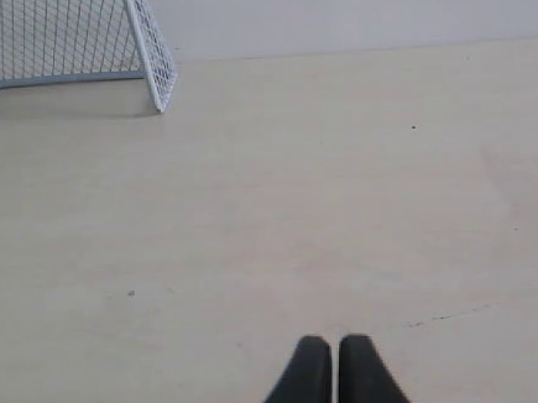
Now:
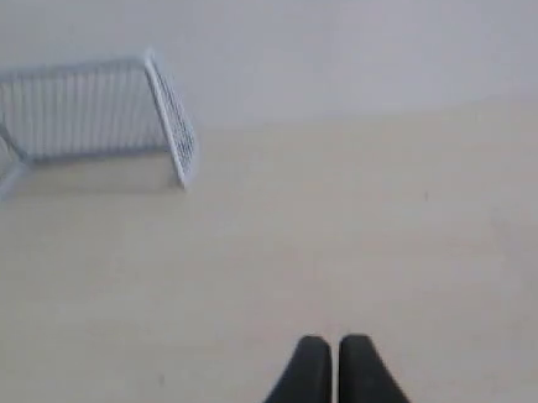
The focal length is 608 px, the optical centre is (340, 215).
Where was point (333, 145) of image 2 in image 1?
[317, 80]
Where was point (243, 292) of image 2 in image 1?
[219, 224]
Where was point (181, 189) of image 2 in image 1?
[157, 120]
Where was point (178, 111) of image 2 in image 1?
[155, 36]
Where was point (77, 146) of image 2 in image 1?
[48, 70]
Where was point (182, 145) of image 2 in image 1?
[159, 72]
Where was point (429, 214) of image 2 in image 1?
[414, 153]
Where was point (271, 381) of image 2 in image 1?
[246, 313]
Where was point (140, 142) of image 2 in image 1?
[115, 69]
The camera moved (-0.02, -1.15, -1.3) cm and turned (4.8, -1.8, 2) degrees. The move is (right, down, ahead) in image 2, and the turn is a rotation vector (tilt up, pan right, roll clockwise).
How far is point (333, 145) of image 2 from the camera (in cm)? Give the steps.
Same point in image 1: (317, 80)
Lens distortion: small
With the camera's turn undone = (317, 80) rotated by (-4.8, 1.8, -2) degrees = (333, 133)
Shift in y = 133 − 145 = -12 px
Pixels from centre = 133 − 215 = -82 px
Depth = (focal length × move down − pixels from centre × move ahead) ÷ shift = (608 × (-1.15) − (-82) × (-1.3)) ÷ (-12) = (-699.2 − 106.6) ÷ (-12) = -805.8 ÷ (-12) = 67.1 cm
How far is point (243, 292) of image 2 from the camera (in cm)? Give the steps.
Same point in image 1: (219, 224)
Lens distortion: small
With the camera's turn undone = (219, 224) rotated by (-4.8, 1.8, -2) degrees = (239, 279)
Shift in y = 279 − 292 = -13 px
Pixels from centre = 279 − 215 = 64 px
Depth = (focal length × move down − pixels from centre × move ahead) ÷ shift = (608 × (-1.15) − 64 × (-1.3)) ÷ (-13) = (-699.2 − (-83.2)) ÷ (-13) = -616 ÷ (-13) = 47.4 cm
